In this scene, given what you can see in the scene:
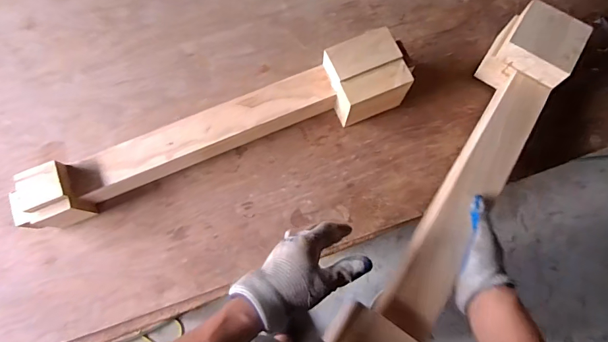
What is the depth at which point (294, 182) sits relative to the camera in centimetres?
70.4

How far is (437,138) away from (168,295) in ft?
1.854

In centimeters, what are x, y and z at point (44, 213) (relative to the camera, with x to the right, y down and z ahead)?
(-42.5, 7.0, 61.3)

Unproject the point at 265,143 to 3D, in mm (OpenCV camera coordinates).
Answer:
(-74, -52, 715)

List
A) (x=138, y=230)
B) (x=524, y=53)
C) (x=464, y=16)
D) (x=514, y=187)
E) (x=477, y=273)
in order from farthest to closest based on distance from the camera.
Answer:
(x=514, y=187), (x=464, y=16), (x=138, y=230), (x=524, y=53), (x=477, y=273)

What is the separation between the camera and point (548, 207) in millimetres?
1315

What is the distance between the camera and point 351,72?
622mm

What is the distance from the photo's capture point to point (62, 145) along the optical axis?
0.721m

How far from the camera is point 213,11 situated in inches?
30.69

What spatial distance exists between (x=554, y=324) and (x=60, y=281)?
4.520 ft

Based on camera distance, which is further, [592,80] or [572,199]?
[572,199]

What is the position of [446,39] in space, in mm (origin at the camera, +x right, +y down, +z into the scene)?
(283, -263, 754)

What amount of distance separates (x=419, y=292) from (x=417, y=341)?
0.060 m

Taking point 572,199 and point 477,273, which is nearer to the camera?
point 477,273

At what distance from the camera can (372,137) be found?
2.398 feet

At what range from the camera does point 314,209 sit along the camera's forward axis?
69.4 centimetres

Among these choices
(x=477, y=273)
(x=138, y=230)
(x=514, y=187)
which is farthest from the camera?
(x=514, y=187)

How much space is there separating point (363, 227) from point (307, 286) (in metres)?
0.255

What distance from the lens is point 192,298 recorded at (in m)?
0.649

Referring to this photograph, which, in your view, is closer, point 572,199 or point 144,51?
point 144,51

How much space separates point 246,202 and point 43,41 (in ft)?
1.820

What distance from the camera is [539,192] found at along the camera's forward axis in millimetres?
1320

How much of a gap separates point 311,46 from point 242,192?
323mm
